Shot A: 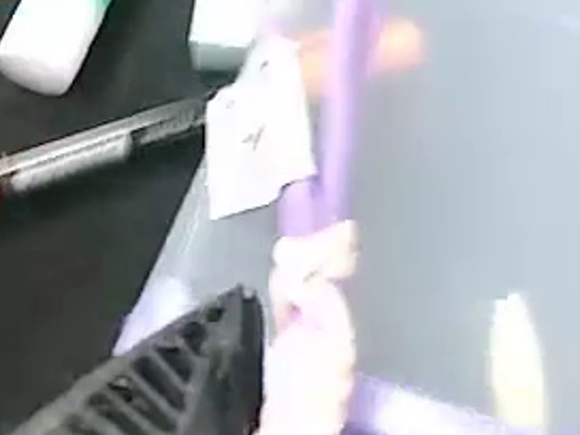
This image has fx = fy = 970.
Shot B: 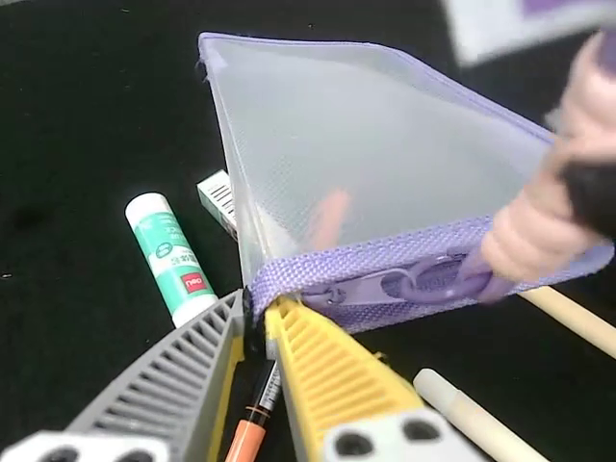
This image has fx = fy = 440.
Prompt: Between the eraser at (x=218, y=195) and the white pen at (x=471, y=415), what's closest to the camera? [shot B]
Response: The white pen

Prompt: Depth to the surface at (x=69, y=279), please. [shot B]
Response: 8.0in

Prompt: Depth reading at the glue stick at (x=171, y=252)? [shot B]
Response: 7.3in

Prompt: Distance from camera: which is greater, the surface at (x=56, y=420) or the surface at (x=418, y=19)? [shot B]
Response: The surface at (x=418, y=19)

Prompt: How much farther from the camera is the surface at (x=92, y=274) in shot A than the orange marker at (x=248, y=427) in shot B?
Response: 2.8in

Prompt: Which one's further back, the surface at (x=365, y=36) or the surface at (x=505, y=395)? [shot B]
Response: The surface at (x=365, y=36)

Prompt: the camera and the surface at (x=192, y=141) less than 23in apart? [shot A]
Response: Yes

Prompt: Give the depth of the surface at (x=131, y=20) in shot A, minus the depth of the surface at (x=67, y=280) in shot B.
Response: 2.4in

